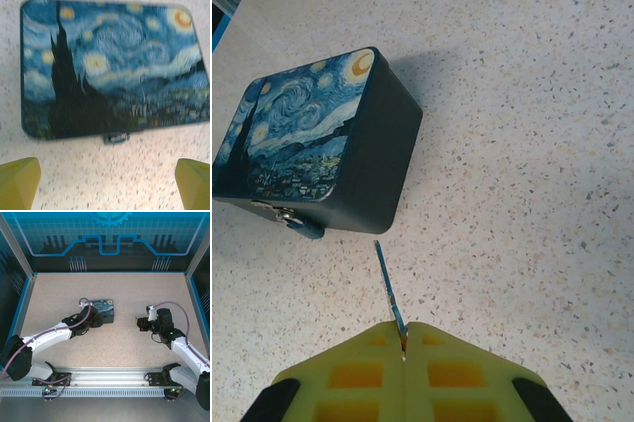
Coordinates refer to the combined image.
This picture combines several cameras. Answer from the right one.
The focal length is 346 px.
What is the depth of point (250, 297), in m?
0.343
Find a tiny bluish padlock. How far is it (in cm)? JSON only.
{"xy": [307, 227], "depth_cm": 30.1}
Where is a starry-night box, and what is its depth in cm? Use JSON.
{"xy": [307, 133], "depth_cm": 26.0}
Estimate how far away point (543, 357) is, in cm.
19.1
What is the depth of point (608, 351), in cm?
17.7
